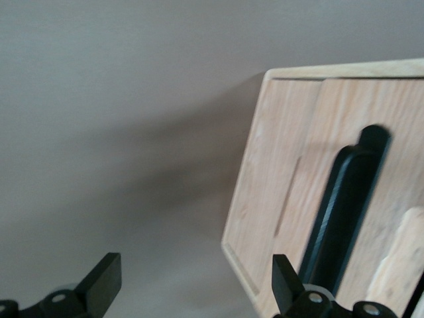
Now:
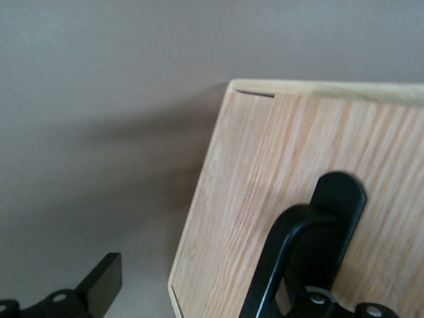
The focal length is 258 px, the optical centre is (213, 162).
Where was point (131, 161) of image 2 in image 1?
[191, 141]
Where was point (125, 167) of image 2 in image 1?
[186, 146]
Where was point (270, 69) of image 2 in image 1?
[299, 57]
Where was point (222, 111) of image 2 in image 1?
[261, 96]
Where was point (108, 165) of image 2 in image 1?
[174, 145]
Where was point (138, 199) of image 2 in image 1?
[197, 172]
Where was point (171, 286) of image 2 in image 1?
[226, 243]
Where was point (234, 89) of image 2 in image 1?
[271, 77]
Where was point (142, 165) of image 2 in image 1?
[199, 143]
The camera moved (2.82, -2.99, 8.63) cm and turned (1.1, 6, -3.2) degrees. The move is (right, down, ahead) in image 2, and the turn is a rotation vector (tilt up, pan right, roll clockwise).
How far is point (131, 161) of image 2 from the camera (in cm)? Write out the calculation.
Same point in image 1: (191, 141)
Lens distortion: small
Without the rotation = (191, 141) rotated by (-1.1, -6, 3.2) degrees = (165, 144)
Parallax in x = 165 - 131 = 34 px
Pixels from centre = 165 - 213 = -48 px
Depth = (focal length * move right - pixels from centre * move ahead) / parallax = (258 * 2.82 - (-48) * 8.63) / 34 = (727.56 - (-414.24)) / 34 = 1141.8 / 34 = 33.6 cm
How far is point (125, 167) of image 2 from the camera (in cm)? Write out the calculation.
Same point in image 1: (186, 146)
Lens distortion: small
Without the rotation = (186, 146) rotated by (-1.1, -6, 3.2) degrees = (159, 148)
Parallax in x = 159 - 125 = 34 px
Pixels from centre = 159 - 213 = -54 px
Depth = (focal length * move right - pixels from centre * move ahead) / parallax = (258 * 2.82 - (-54) * 8.63) / 34 = (727.56 - (-466.02)) / 34 = 1193.58 / 34 = 35.1 cm
